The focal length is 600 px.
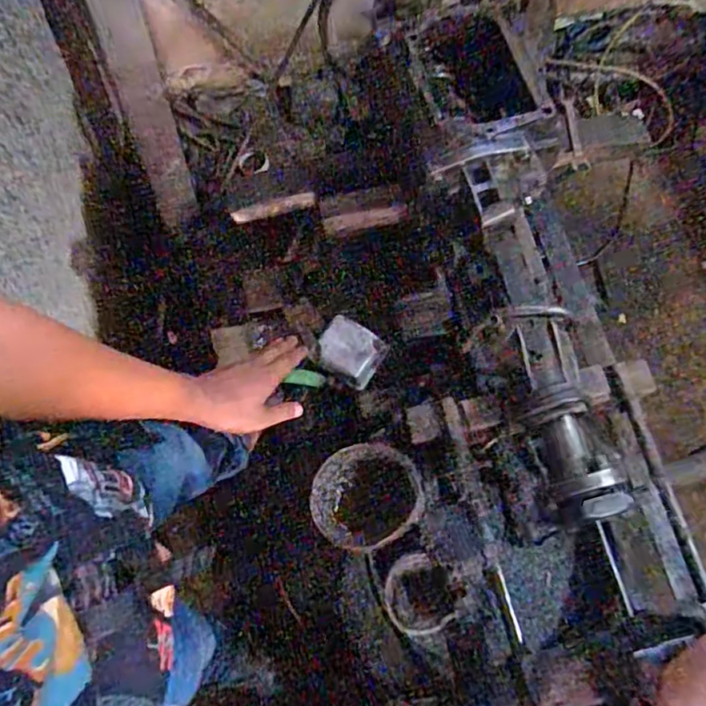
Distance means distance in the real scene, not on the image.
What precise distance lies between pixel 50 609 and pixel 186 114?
5.275 ft

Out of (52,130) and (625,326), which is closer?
(52,130)

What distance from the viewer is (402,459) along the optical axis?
69.5cm

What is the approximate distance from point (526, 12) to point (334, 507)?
1.493 metres

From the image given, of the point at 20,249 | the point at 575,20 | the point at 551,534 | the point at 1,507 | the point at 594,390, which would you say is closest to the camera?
the point at 1,507

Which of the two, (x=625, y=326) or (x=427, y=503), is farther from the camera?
(x=625, y=326)

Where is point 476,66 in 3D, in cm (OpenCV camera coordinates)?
(15.2, -35.3, 74.4)

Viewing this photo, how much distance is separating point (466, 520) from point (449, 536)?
25mm

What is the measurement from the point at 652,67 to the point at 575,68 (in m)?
0.222

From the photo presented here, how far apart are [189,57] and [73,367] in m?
1.466

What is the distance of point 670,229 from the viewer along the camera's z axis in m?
1.639

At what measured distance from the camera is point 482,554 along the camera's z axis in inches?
25.49

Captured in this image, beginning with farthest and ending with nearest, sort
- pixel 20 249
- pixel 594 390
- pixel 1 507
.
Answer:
pixel 20 249
pixel 594 390
pixel 1 507

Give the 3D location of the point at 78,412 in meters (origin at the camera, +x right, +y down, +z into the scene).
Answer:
(-0.205, 0.045, 0.451)

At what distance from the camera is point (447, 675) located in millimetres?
625

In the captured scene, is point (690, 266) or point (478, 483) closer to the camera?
point (478, 483)

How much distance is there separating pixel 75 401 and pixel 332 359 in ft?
1.198

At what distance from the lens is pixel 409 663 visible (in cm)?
64.5

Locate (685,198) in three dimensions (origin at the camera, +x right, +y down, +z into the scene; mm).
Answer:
(903, -418, 1637)

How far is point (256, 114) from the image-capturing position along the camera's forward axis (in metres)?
1.668

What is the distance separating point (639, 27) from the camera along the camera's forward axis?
1.682 meters

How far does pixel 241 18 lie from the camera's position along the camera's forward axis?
1575 mm

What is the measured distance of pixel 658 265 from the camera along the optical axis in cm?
162.2
